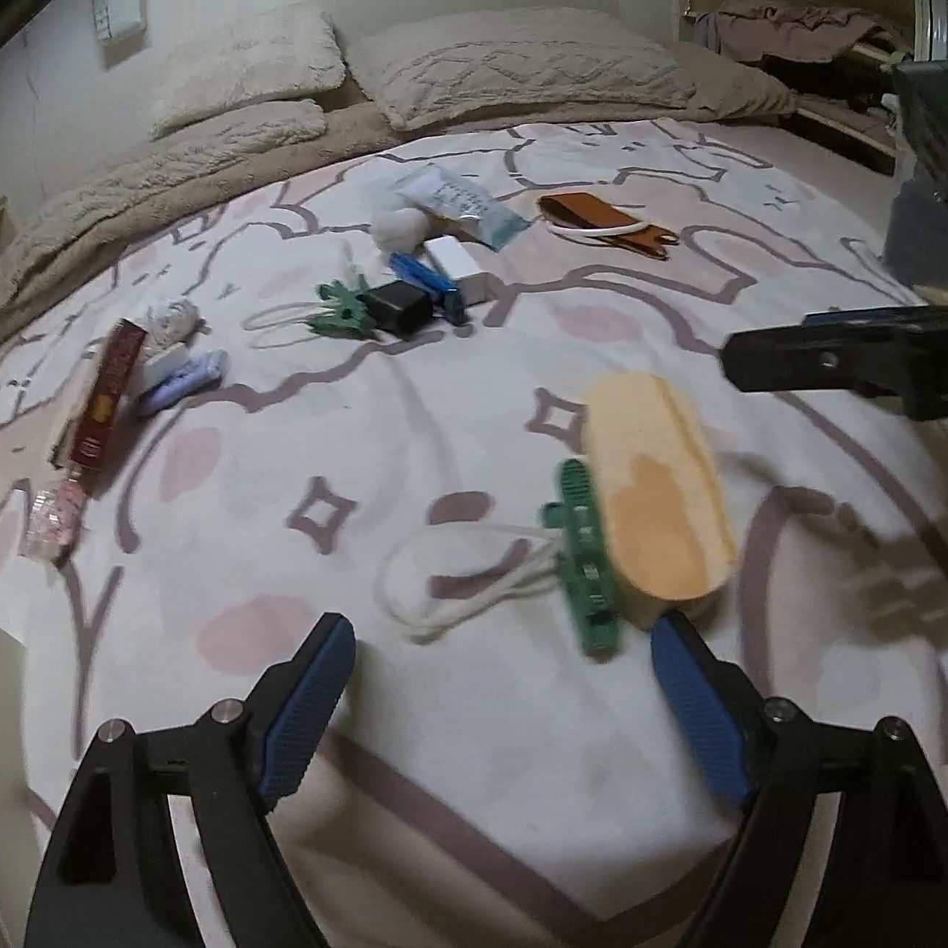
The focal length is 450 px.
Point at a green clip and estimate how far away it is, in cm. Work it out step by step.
Pixel: (583, 564)
Edge pixels: (560, 469), (601, 653)
Span in pixels = √((601 - 560)² + (653 - 469)²) = 189 px
True span ≈ 5.6 cm
Depth = focal length × true span / span in pixels = 450 × 5.6 / 189 = 13.3 cm
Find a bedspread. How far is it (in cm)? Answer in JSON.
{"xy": [497, 788], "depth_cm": 10.2}
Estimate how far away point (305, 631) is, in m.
0.131
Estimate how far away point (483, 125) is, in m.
0.557
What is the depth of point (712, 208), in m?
0.324
